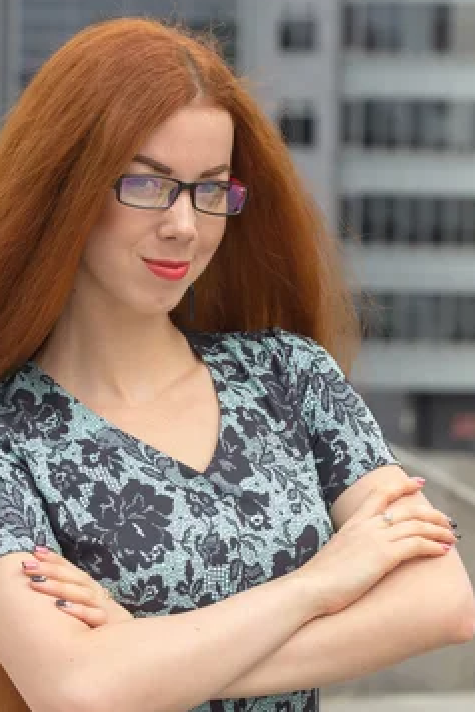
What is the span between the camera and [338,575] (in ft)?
8.75

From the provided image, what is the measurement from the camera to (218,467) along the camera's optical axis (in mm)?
2718

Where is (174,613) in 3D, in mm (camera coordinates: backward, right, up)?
(-2637, -66, -270)

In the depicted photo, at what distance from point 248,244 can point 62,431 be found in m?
0.39

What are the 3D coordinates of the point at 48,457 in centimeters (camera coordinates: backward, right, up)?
(-268, -20, -11)

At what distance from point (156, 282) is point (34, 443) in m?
0.22

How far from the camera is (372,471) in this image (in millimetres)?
2840

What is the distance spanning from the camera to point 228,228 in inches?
117

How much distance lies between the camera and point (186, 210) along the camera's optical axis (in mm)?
2670

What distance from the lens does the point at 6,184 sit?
2707mm

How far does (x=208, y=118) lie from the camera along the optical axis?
271cm

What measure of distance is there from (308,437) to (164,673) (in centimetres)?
44

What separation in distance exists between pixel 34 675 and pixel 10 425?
11.6 inches

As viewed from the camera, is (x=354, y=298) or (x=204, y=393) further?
(x=354, y=298)

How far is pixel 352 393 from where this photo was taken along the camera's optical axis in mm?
2892

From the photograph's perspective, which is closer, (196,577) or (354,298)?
(196,577)

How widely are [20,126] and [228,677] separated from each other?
25.0 inches

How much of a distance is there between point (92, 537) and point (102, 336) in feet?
0.82

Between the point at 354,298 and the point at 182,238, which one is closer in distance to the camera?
the point at 182,238

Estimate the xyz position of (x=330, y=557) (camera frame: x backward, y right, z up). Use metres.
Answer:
(-2.70, 0.10, -0.22)

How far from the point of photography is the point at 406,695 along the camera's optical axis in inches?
418
